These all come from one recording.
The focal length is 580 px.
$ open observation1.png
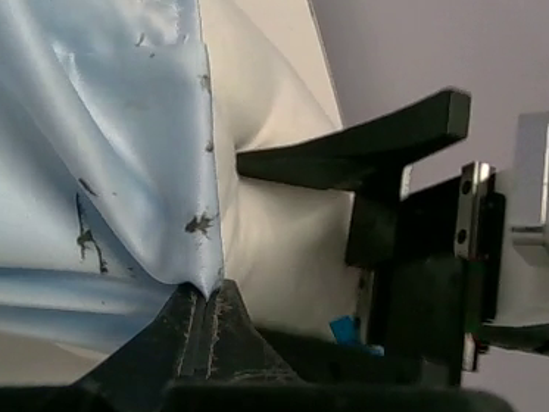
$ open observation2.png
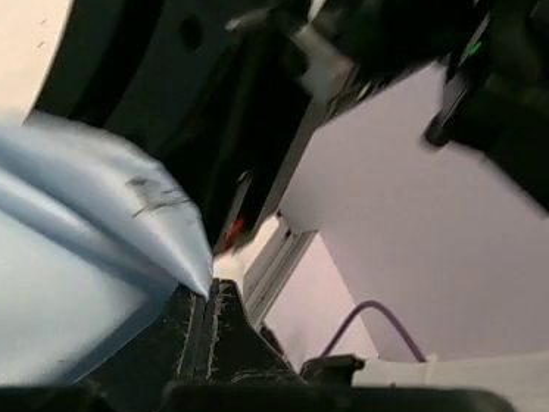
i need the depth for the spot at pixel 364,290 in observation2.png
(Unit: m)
0.809 m
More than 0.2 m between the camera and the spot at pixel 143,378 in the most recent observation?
no
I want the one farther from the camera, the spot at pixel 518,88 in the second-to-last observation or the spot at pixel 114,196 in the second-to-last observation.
the spot at pixel 518,88 in the second-to-last observation
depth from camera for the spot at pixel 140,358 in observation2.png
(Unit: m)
0.090 m
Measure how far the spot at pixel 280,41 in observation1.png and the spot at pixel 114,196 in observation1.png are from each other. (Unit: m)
0.547 m
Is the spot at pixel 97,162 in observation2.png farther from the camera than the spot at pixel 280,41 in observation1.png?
no
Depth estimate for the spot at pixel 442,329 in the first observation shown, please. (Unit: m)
0.212 m
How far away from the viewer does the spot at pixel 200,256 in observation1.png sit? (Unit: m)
0.129 m
